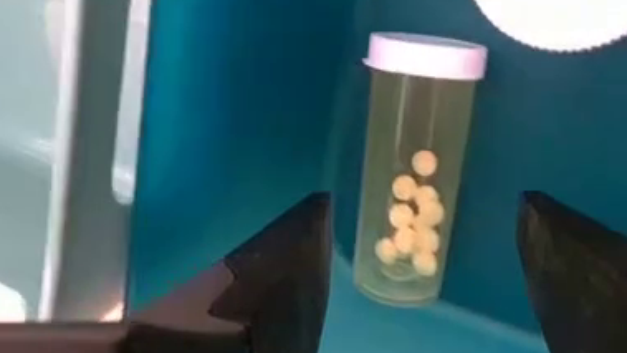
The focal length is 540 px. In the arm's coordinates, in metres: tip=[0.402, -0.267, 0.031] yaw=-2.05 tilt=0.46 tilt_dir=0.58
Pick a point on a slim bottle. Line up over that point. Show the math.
Slim bottle: at (417, 158)
Where the gripper would land: (444, 191)
Error right in the image ≈ -0.005 m
Error up in the image ≈ 0.008 m
Image right, in the arm's axes = (cos(yaw), sin(yaw)) = (cos(-2.05), sin(-2.05)) = (-0.461, -0.887)
Image up, in the arm's axes = (-sin(yaw), cos(yaw)) = (0.887, -0.461)
Move = error right * image right + error up * image up = -0.005 * (-0.461, -0.887) + 0.008 * (0.887, -0.461) = (0.009, 0.001) m
Goal = tip + move = (0.402, -0.267) + (0.009, 0.001) = (0.411, -0.266) m
Distance to move = sqrt(0.009^2 + 0.001^2) = 0.009 m
Lined up before the move (within 0.02 m)? 0.009 < 0.02, so yes
